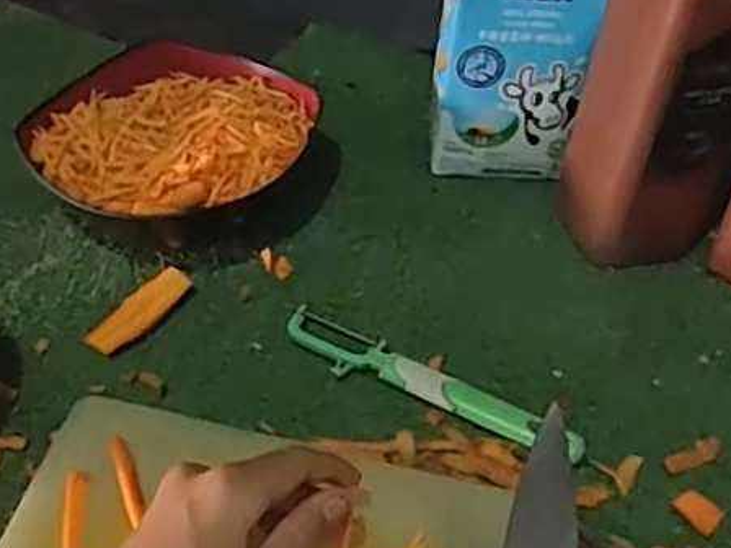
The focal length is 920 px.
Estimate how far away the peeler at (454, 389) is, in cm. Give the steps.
Opposite edges: (286, 324), (584, 456)
Actual size ≈ 18.0 cm
Apparent size = √((584 − 286)² + (456 − 324)²) = 326 px
Distance from the camera = focal length × actual size ÷ apparent size = 920 × 18.0 ÷ 326 = 50.8 cm
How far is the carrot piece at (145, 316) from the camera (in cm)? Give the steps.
Opposite edges: (95, 351), (185, 273)
Actual size ≈ 7.2 cm
Apparent size = √((185 − 95)² + (351 − 273)²) = 119 px
Distance from the camera = focal length × actual size ÷ apparent size = 920 × 7.2 ÷ 119 = 55.7 cm
